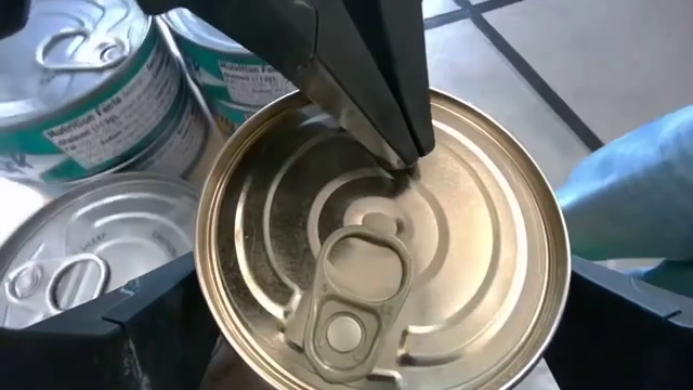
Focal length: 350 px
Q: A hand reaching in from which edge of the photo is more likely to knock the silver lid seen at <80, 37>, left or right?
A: Left
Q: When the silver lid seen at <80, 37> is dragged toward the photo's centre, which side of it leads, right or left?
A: Right
